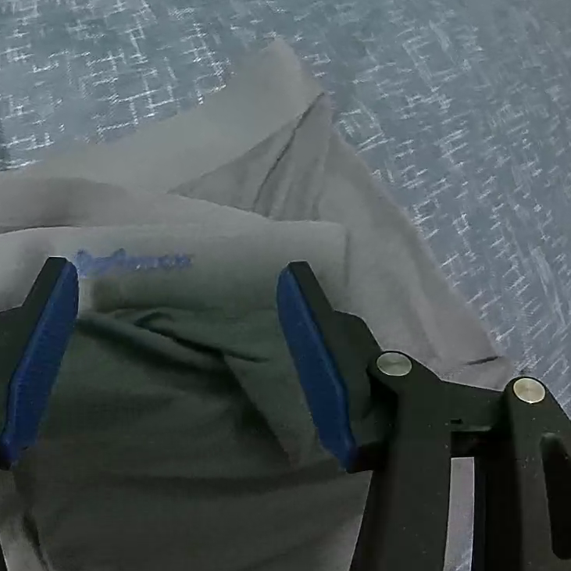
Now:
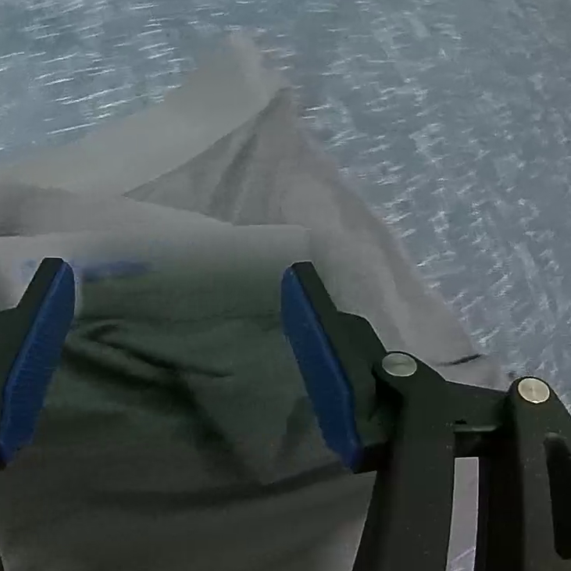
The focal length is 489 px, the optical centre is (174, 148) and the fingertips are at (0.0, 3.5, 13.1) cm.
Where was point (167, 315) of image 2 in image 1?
[208, 305]
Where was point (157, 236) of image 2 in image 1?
[198, 231]
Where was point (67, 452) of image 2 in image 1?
[116, 437]
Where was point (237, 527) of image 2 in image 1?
[274, 512]
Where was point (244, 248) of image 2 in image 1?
[279, 243]
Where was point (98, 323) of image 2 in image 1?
[147, 311]
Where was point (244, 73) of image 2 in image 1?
[285, 78]
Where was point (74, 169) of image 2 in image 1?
[120, 166]
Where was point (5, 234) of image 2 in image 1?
[54, 225]
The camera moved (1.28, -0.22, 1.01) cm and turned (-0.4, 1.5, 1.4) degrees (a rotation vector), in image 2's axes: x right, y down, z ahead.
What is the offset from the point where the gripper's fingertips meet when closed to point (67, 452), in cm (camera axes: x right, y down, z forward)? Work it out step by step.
Same point in image 1: (116, 437)
Lens distortion: too large to triangulate
Estimated depth ~ 13.3 cm
Right of the camera ~ -3.4 cm
Down from the camera ~ 9.8 cm
From the fingertips = (right, down, depth) - fingertips = (-3.4, 9.8, 13.3) - (0.0, 3.5, 13.1) = (-3.4, 6.3, 0.2) cm
Between the fingers? no
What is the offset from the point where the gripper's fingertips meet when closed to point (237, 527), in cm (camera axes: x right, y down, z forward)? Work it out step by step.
Same point in image 1: (274, 512)
Lens distortion: too large to triangulate
Estimated depth ~ 12.6 cm
Right of the camera ~ 2.1 cm
Down from the camera ~ 12.7 cm
From the fingertips = (right, down, depth) - fingertips = (2.1, 12.7, 12.6) - (0.0, 3.5, 13.1) = (2.1, 9.2, -0.5) cm
Between the fingers? no
